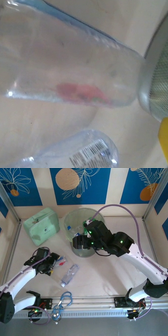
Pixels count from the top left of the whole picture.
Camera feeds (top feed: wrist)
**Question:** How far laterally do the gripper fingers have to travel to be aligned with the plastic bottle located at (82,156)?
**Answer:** Right by 2.2 cm

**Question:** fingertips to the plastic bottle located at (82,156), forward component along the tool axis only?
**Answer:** 5.8 cm

